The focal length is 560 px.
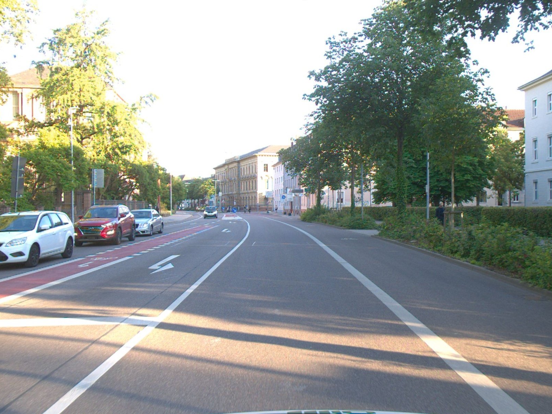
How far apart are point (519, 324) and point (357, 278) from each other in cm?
479

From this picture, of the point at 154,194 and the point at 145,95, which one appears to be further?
the point at 154,194

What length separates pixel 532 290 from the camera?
1059 cm

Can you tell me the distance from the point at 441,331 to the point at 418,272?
21.3 feet

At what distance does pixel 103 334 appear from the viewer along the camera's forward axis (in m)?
6.76

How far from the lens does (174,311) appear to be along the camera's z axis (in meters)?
8.24

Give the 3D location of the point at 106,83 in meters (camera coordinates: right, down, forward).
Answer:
(-17.68, -12.34, 59.08)

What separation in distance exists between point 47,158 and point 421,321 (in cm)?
3931

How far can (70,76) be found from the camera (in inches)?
2179

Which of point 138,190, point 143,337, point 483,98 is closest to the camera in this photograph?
point 143,337

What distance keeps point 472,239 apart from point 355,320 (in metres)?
9.70

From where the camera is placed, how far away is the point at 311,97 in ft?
84.7

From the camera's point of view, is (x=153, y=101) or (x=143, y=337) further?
(x=153, y=101)

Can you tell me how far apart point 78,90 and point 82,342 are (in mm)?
49447

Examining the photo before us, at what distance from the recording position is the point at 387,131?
25.6m

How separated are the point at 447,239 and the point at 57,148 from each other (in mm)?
33893

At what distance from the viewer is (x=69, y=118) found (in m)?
60.3

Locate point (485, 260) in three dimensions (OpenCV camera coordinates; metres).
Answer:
(5.47, 1.32, 14.29)

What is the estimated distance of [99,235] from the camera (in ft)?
76.6

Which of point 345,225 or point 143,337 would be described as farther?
point 345,225

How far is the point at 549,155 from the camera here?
53413mm

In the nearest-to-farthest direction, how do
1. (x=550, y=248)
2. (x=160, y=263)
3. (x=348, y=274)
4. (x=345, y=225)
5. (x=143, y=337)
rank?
(x=143, y=337) < (x=550, y=248) < (x=348, y=274) < (x=160, y=263) < (x=345, y=225)

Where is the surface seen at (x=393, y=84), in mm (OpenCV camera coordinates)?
(5012, -4978, 23541)
